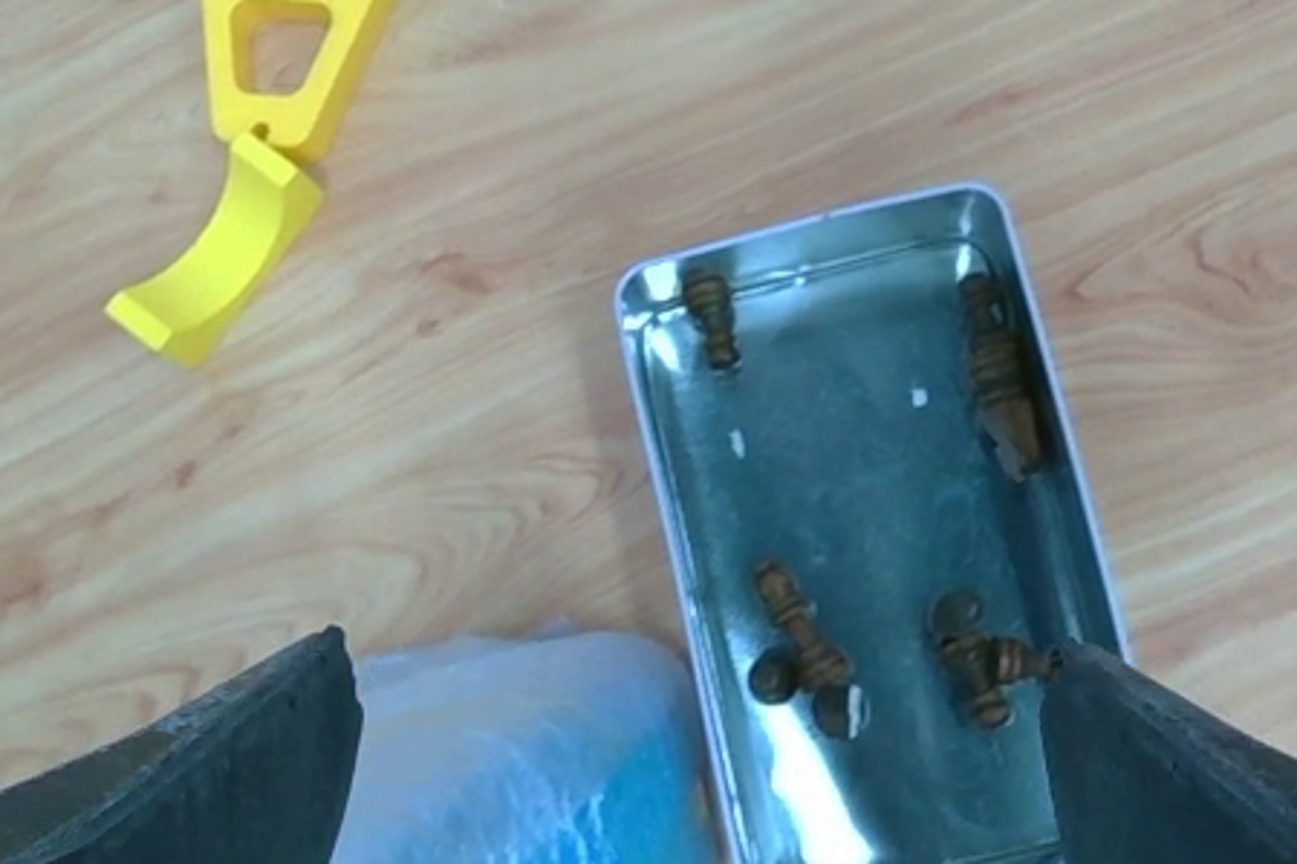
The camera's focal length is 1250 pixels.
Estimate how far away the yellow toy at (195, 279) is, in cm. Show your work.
Actual span ≈ 7.6 cm
Edges: (146, 345), (287, 159)
Apparent span = √((287 − 146)² + (345 − 159)²) = 233 px
Distance from the camera = focal length × actual span ÷ apparent span = 1250 × 7.6 ÷ 233 = 40.8 cm
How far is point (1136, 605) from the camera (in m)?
0.380
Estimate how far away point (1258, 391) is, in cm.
38.4
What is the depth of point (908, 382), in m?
0.394
